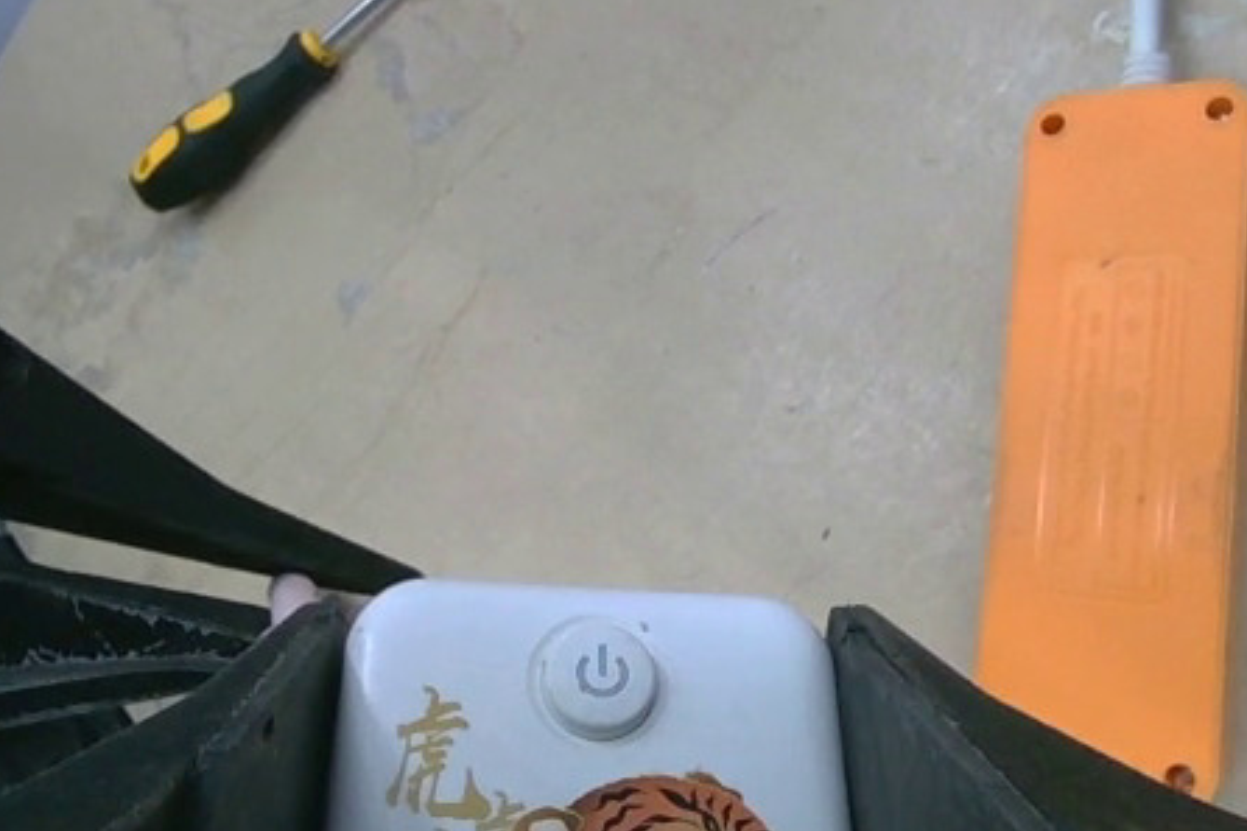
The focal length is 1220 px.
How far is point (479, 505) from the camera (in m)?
0.391
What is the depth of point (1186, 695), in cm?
24.3
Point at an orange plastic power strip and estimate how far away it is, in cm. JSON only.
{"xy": [1103, 661], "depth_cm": 25.2}
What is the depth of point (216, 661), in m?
0.172
